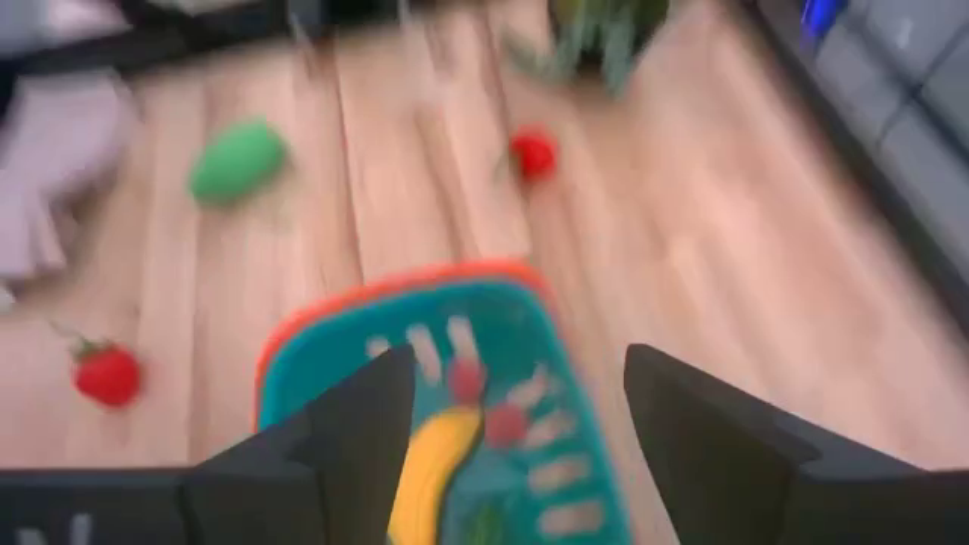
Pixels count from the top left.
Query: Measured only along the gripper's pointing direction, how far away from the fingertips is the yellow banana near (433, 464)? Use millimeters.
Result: 150 mm
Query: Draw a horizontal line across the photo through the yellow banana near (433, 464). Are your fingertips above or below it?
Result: Above
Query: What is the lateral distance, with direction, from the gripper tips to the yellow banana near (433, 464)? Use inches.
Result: Left by 1.6 in
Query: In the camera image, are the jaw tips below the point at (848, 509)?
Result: No
